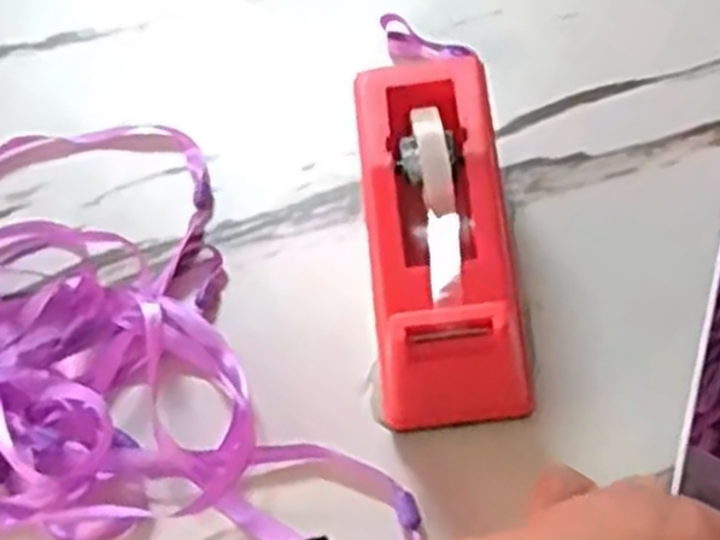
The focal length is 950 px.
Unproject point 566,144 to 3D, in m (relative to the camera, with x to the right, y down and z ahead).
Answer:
(0.103, -0.063, 0.473)

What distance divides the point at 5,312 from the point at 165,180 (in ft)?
0.339

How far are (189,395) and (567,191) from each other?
20.3 cm

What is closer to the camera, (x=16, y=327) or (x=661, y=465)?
(x=661, y=465)

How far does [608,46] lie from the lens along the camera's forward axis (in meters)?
0.513

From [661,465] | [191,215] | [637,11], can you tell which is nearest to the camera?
[661,465]

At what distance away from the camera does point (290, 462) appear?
391 millimetres

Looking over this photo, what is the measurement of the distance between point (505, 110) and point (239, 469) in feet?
0.743

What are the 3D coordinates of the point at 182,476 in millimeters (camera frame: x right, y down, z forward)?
(-73, 86, 396)

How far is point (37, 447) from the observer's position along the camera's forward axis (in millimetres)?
405

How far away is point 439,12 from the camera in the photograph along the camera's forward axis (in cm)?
54.0

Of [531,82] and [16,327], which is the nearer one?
[16,327]

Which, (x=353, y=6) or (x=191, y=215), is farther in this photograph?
(x=353, y=6)

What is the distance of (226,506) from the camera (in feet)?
1.254

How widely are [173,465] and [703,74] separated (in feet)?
1.080

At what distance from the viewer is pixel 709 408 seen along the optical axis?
0.714 meters

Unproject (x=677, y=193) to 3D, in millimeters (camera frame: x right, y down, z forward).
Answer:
(152, -37, 449)

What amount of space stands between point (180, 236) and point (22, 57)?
0.601ft

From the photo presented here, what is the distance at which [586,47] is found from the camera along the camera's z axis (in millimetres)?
515

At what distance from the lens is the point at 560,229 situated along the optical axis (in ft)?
1.469

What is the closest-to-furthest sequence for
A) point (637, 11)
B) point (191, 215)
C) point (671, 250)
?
1. point (671, 250)
2. point (191, 215)
3. point (637, 11)

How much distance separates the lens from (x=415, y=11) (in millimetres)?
542

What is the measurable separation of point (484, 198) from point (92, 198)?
218 millimetres
